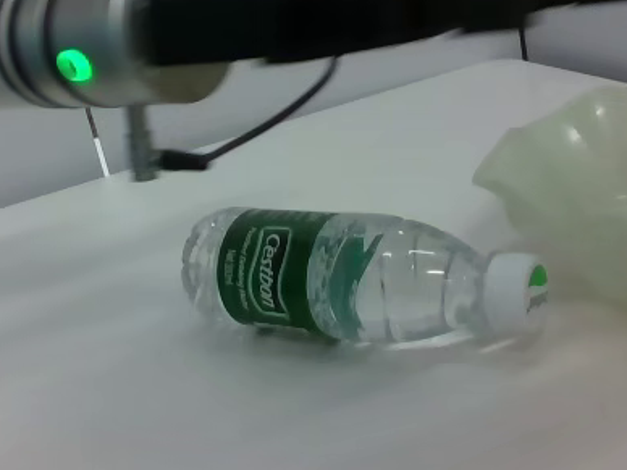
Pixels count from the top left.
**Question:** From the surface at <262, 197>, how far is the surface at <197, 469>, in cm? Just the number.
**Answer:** 31.5

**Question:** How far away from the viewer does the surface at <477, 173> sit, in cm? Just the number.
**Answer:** 49.3

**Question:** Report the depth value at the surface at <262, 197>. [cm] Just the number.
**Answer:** 69.4

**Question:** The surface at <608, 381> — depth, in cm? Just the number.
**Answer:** 40.4

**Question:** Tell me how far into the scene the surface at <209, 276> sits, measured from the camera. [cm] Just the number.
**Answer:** 48.3

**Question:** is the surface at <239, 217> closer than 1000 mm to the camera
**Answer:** Yes

